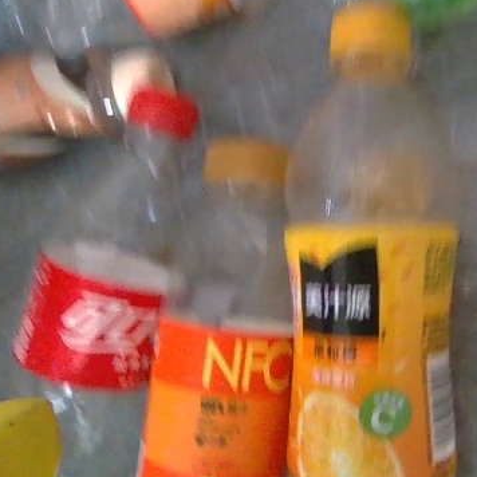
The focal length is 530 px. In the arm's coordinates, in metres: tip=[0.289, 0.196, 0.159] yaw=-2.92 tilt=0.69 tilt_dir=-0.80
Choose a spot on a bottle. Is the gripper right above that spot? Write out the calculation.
Bottle: pixel (370, 177)
Spot straight below the gripper: (414, 365)
Gap right in the image ≈ -0.013 m
Gap up in the image ≈ 0.061 m
Image right, in the arm's axes = (cos(yaw), sin(yaw)) = (cos(-2.92), sin(-2.92)) = (-0.976, -0.220)
Image up, in the arm's axes = (-sin(yaw), cos(yaw)) = (0.220, -0.976)
Move = gap right × image right + gap up × image up = -0.013 × (-0.976, -0.220) + 0.061 × (0.220, -0.976) = (0.026, -0.057) m
Goal = tip + move = (0.289, 0.196) + (0.026, -0.057) = (0.315, 0.139) m
Distance to move = √(0.026² + (-0.057)²) = 0.063 m
Lined up (within 0.02 m)? 0.063 ≥ 0.02, so no
